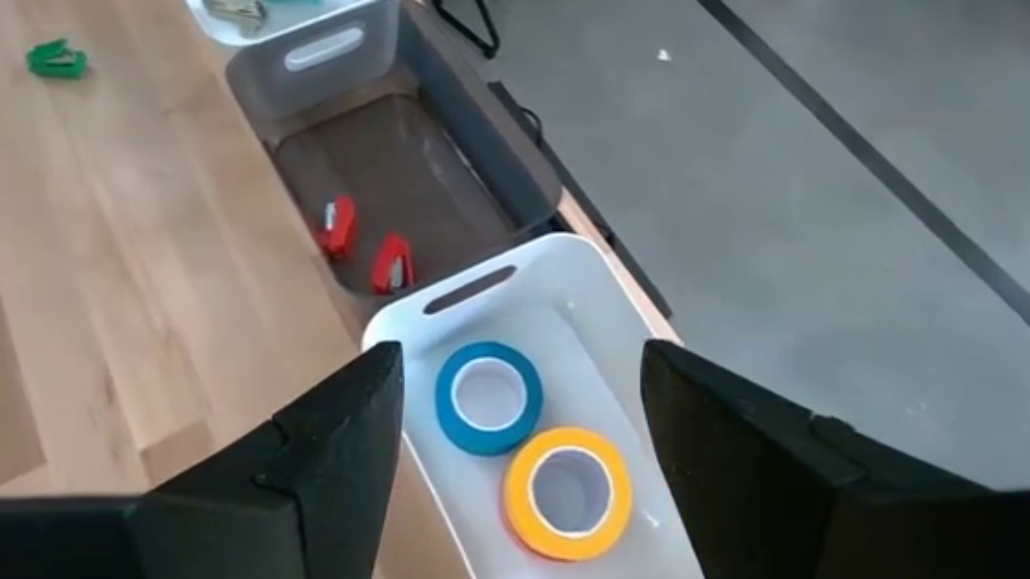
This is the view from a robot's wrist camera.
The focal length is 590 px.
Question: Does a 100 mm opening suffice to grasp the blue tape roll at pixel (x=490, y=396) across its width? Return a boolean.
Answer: True

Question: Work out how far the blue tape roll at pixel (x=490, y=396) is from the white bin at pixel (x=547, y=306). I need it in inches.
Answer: 2.8 in

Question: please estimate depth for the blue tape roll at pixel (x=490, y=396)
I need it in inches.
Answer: 13.6 in

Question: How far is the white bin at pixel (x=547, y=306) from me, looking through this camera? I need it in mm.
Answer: 380 mm

